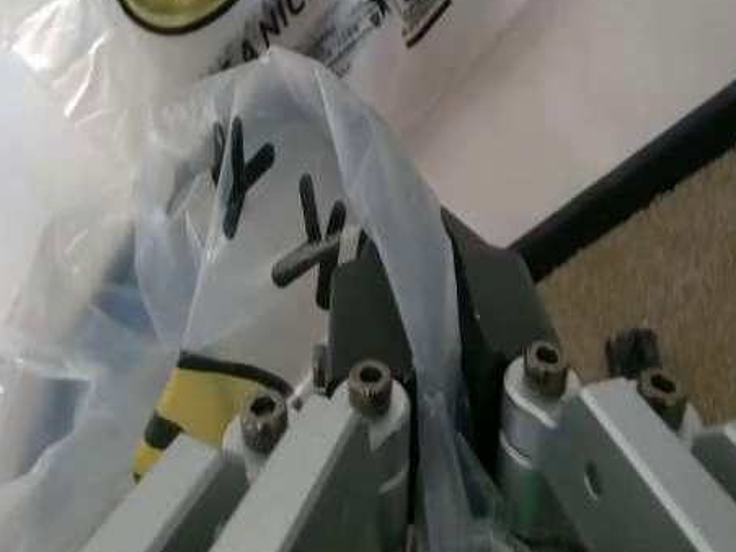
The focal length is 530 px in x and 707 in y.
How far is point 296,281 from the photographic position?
14.0cm

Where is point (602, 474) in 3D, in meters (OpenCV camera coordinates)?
(0.033, 0.020, 0.075)

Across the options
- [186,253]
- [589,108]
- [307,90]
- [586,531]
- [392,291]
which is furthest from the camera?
[589,108]

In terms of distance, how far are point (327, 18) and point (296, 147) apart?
0.245 meters

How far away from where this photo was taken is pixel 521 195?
19.45 inches

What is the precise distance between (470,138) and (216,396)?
347 mm

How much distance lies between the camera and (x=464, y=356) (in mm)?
104

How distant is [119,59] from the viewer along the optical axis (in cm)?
35.5

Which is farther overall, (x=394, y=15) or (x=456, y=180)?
(x=456, y=180)

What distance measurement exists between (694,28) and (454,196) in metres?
0.212

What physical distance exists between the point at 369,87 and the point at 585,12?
167 mm

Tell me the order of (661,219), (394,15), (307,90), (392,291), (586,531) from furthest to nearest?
(661,219) > (394,15) > (307,90) > (392,291) > (586,531)

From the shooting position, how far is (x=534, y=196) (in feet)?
1.624

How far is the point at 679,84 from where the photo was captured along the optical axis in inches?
17.03

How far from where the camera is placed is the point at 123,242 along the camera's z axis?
6.90 inches

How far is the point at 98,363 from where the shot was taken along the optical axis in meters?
0.175

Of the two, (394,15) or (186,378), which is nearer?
(186,378)

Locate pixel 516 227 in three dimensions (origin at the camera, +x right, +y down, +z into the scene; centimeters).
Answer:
(14.5, -3.6, 51.9)

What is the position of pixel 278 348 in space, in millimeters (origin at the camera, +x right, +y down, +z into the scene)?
(-25, 15, 146)

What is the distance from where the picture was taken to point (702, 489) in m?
0.064

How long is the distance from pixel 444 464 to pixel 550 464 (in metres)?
0.018

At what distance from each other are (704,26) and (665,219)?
0.136m

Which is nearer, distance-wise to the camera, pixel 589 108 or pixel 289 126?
pixel 289 126
